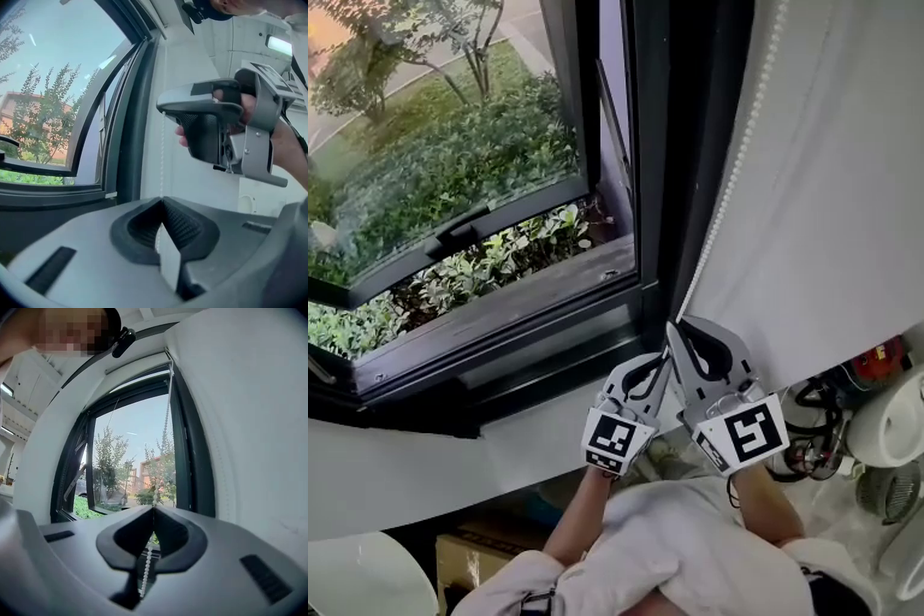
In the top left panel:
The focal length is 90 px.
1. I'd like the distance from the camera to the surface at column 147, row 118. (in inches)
10.4 inches
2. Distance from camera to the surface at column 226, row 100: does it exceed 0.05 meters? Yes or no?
Yes
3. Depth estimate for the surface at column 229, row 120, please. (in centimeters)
9.7 centimeters
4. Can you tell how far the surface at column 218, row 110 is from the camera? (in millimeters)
93 millimeters
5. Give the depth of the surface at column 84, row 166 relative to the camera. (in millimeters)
301 millimeters
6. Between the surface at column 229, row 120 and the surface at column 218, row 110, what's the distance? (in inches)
0.9 inches
